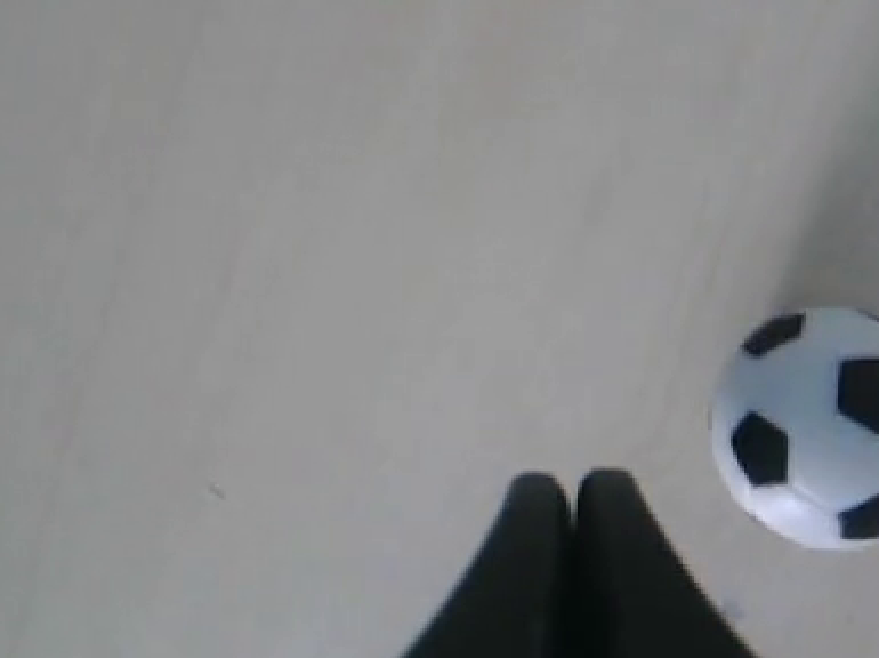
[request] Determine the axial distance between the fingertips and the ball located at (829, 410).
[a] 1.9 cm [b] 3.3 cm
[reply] b
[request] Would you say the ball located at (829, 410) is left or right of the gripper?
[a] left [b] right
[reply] b
